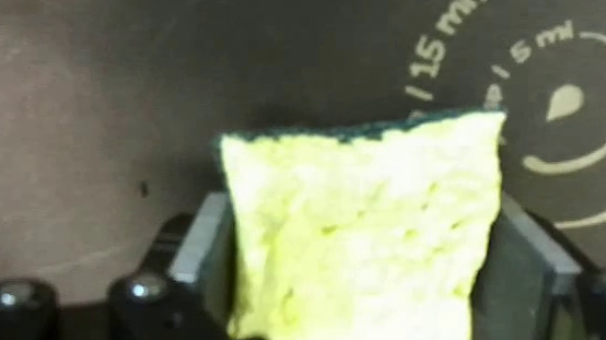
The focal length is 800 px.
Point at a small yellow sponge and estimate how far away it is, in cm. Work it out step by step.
Pixel: (371, 276)
Endpoints: (236, 278), (482, 264)
Size in pixels = sqrt((482 - 236)**2 + (278 - 264)**2) = 246 px
Real size ~ 4.6 cm
Distance = focal length * real size / size in pixels = 800 * 4.6 / 246 = 15.0 cm
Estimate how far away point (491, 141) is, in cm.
14.7
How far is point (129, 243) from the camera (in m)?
0.17
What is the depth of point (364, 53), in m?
0.16
